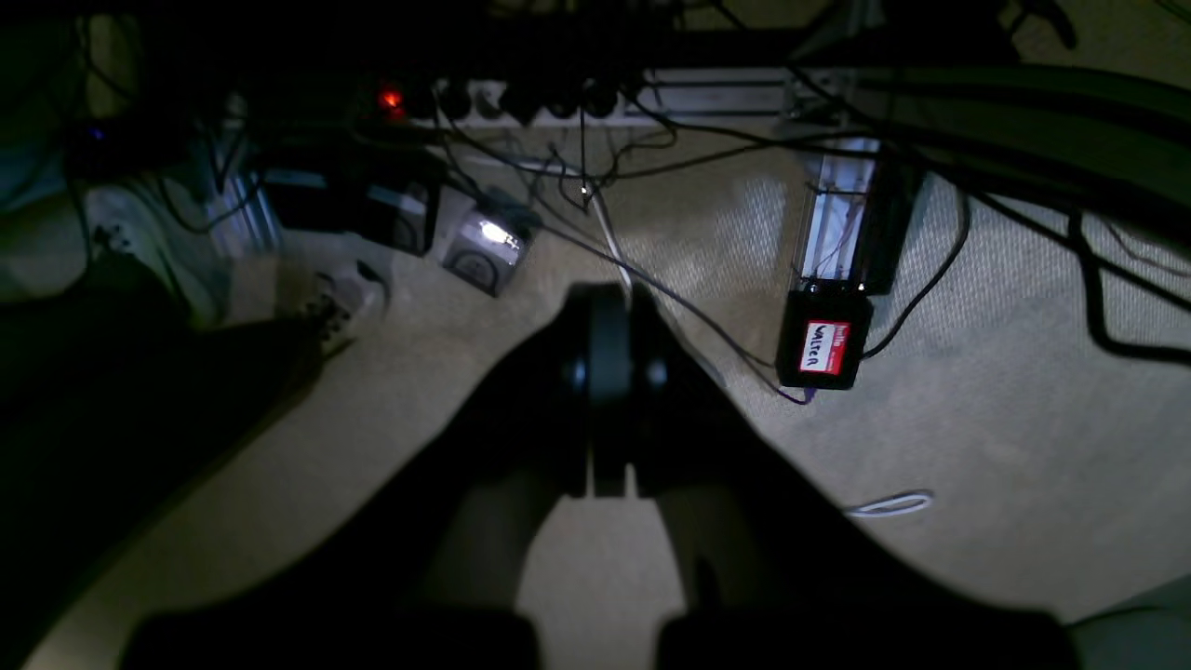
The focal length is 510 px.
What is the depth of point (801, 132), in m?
0.588
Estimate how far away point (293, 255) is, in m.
0.765
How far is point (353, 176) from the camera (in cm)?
66.8
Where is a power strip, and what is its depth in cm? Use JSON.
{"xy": [557, 99], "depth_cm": 54.2}
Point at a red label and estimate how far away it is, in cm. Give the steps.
Position in the image: (823, 344)
Edges: (818, 372), (830, 321)
Size in pixels = sqrt((830 - 818)**2 + (372 - 321)**2) = 52 px
True size ~ 6.9 cm
Depth = focal length * true size / size in pixels = 510 * 6.9 / 52 = 67.7 cm
